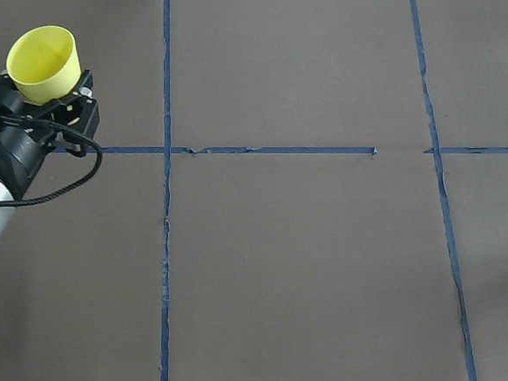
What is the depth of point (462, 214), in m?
0.863
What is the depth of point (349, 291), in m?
0.824
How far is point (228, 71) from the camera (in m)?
0.947
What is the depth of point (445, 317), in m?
0.816
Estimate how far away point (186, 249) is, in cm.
84.6
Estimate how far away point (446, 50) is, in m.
0.968
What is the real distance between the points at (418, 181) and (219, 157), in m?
0.292
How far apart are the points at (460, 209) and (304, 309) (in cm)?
27.2
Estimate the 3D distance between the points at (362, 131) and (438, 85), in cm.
15.1
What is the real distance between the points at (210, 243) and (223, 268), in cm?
4.1
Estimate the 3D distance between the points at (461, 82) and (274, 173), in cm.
33.4
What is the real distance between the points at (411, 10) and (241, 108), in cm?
33.4
